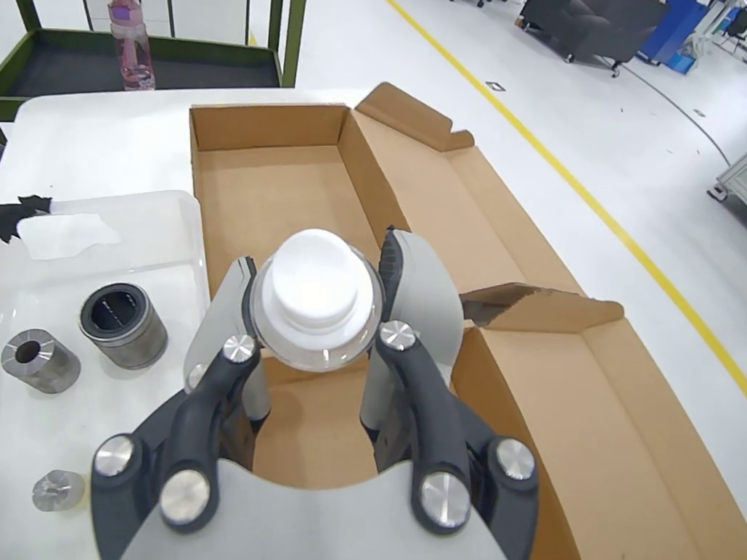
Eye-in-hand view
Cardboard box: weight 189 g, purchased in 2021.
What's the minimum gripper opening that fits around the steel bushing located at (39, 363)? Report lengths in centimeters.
4.0 cm
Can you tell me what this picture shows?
A robot gripper holds a clear, round object with a white top above an open cardboard box, beside a translucent tray of metal parts in a workshop-like room.
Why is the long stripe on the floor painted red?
It's actually yellow.
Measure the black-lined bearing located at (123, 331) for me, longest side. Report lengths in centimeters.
8.0 cm
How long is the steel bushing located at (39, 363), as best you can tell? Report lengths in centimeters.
6.0 cm
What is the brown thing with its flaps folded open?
It is an open cardboard box.
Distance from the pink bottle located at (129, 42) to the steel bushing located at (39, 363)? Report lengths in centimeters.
78.3 cm
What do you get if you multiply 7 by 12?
Multiplying 7 by 12 gives 84.
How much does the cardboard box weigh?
189 g
